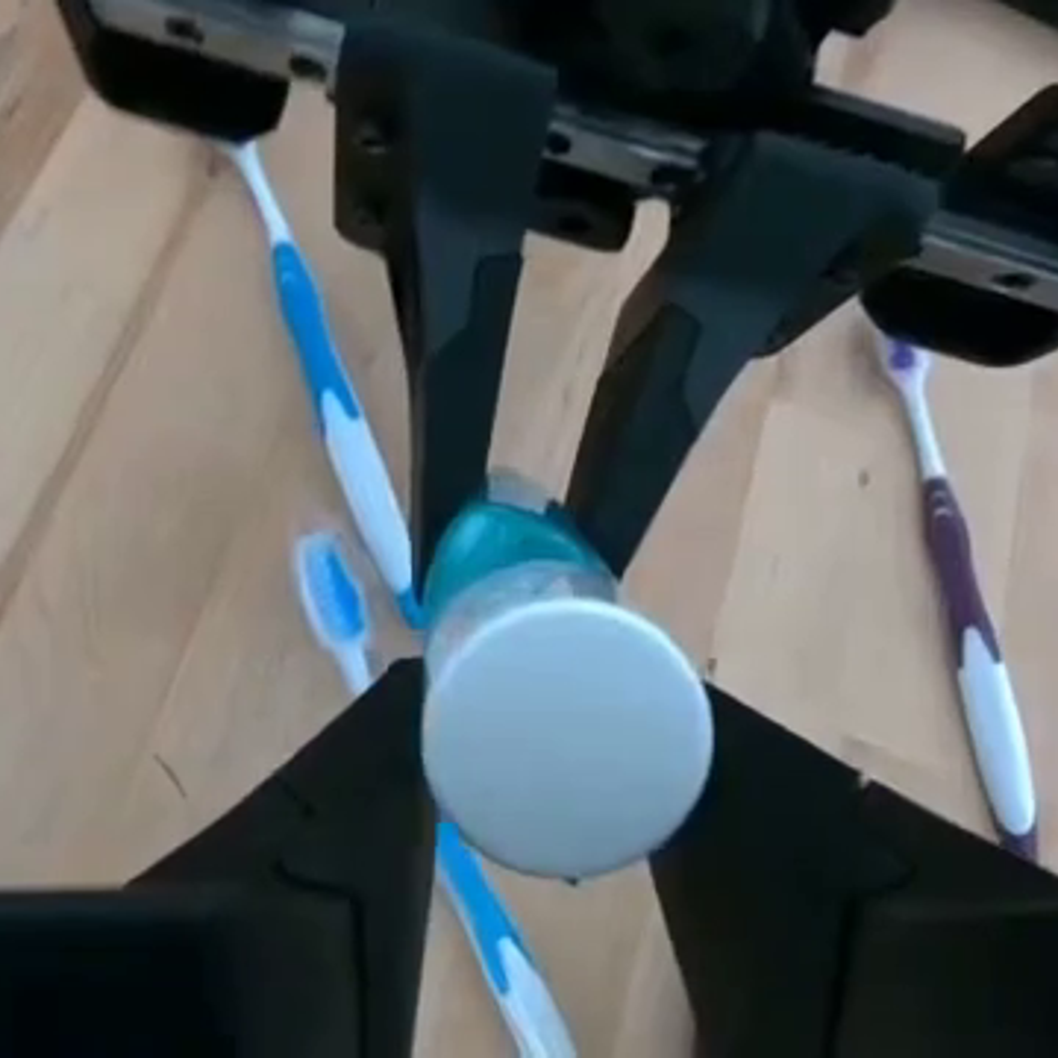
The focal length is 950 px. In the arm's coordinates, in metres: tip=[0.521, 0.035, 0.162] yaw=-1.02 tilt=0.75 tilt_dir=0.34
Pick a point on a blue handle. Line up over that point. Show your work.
Blue handle: pixel (301, 307)
Spot straight below the gripper: (370, 810)
Gap right in the picture ~ -0.027 m
Gap up in the picture ~ 0.138 m
Picture right, in the arm's axes = (cos(yaw), sin(yaw)) = (cos(-1.02), sin(-1.02)) = (0.523, -0.852)
Picture up, in the arm's axes = (-sin(yaw), cos(yaw)) = (0.852, 0.523)
Move = gap right * picture right + gap up * picture up = -0.027 * (0.523, -0.852) + 0.138 * (0.852, 0.523) = (0.103, 0.095) m
Target = tip + move = (0.521, 0.035) + (0.103, 0.095) = (0.624, 0.130) m
Length of the move = sqrt(0.103**2 + 0.095**2) = 0.140 m
Lined up before moving (within 0.02 m)? 0.140 >= 0.02, so no
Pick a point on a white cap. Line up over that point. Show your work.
White cap: pixel (568, 739)
Spot straight below the gripper: (370, 810)
Gap right in the picture ~ -0.008 m (measured parallel to the ground, though from here the point appears right of the landing spot)
Gap up in the picture ~ -0.011 m (measured parallel to the ground, though from here the point appears above the landing spot)
Picture right, in the arm's axes = (cos(yaw), sin(yaw)) = (cos(-1.02), sin(-1.02)) = (0.523, -0.852)
Picture up, in the arm's axes = (-sin(yaw), cos(yaw)) = (0.852, 0.523)
Move = gap right * picture right + gap up * picture up = -0.008 * (0.523, -0.852) + (-0.011) * (0.852, 0.523) = (-0.014, 0.001) m
Target = tip + move = (0.521, 0.035) + (-0.014, 0.001) = (0.507, 0.036) m
Length of the move = sqrt((-0.014)**2 + 0.001**2) = 0.014 m
Lined up before moving (within 0.02 m)? 0.014 < 0.02, so yes
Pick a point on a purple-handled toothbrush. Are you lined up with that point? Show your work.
Purple-handled toothbrush: pixel (994, 721)
Spot straight below the gripper: (370, 810)
Gap right in the picture ~ 0.187 m
Gap up in the picture ~ 0.028 m
Picture right, in the arm's axes = (cos(yaw), sin(yaw)) = (cos(-1.02), sin(-1.02)) = (0.523, -0.852)
Picture up, in the arm's axes = (-sin(yaw), cos(yaw)) = (0.852, 0.523)
Move = gap right * picture right + gap up * picture up = 0.187 * (0.523, -0.852) + 0.028 * (0.852, 0.523) = (0.122, -0.145) m
Target = tip + move = (0.521, 0.035) + (0.122, -0.145) = (0.643, -0.110) m
Length of the move = sqrt(0.122**2 + (-0.145)**2) = 0.189 m
Lined up (within 0.02 m)? 0.189 >= 0.02, so no
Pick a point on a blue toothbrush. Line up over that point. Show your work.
Blue toothbrush: pixel (327, 586)
Spot straight below the gripper: (370, 810)
Gap right in the picture ~ -0.014 m
Gap up in the picture ~ 0.057 m
Picture right, in the arm's axes = (cos(yaw), sin(yaw)) = (cos(-1.02), sin(-1.02)) = (0.523, -0.852)
Picture up, in the arm's axes = (-sin(yaw), cos(yaw)) = (0.852, 0.523)
Move = gap right * picture right + gap up * picture up = -0.014 * (0.523, -0.852) + 0.057 * (0.852, 0.523) = (0.041, 0.042) m
Target = tip + move = (0.521, 0.035) + (0.041, 0.042) = (0.562, 0.077) m
Length of the move = sqrt(0.041**2 + 0.042**2) = 0.059 m
Lined up before moving (within 0.02 m)? 0.059 >= 0.02, so no
